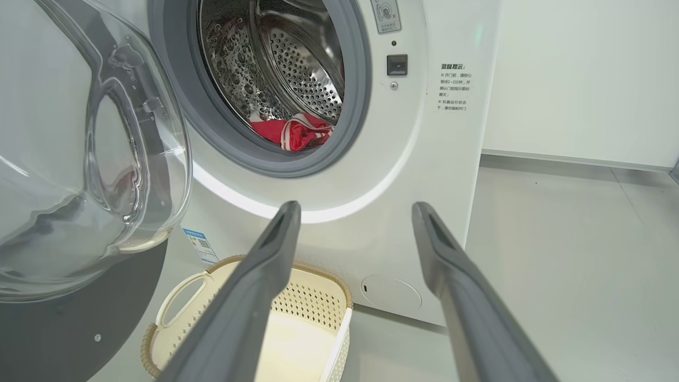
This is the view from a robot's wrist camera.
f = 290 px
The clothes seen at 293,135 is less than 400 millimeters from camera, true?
no
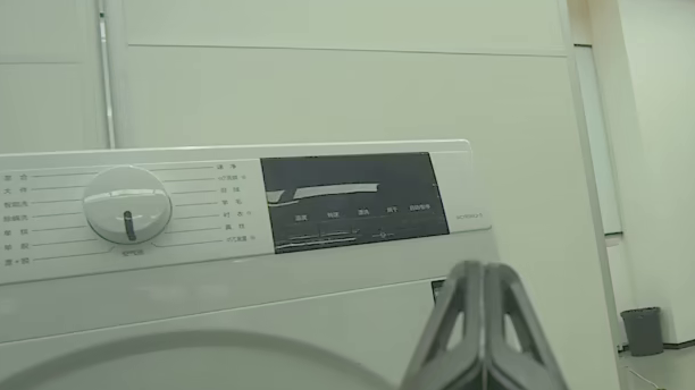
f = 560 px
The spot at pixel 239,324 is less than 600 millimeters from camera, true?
yes
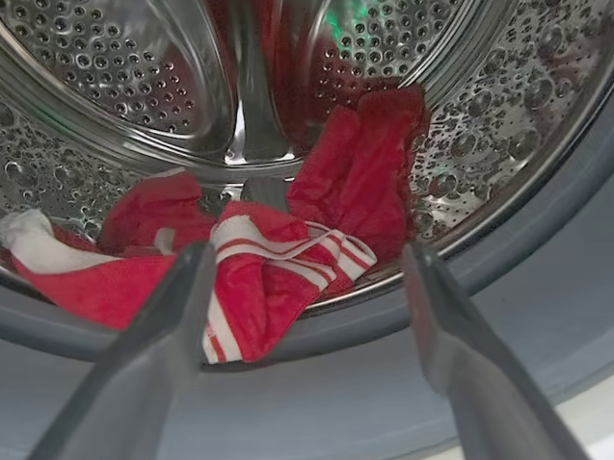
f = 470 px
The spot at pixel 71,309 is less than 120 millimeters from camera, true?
no
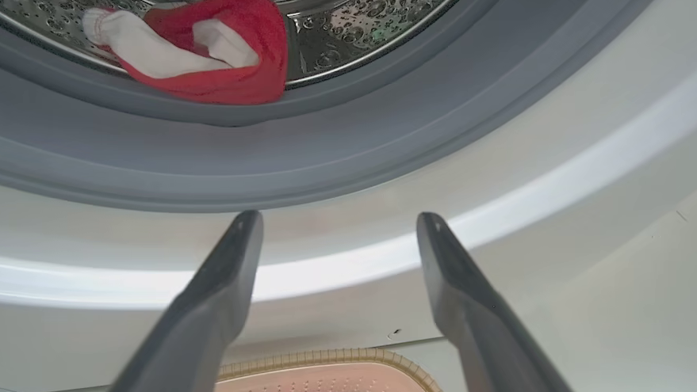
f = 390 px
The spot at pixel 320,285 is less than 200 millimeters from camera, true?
no
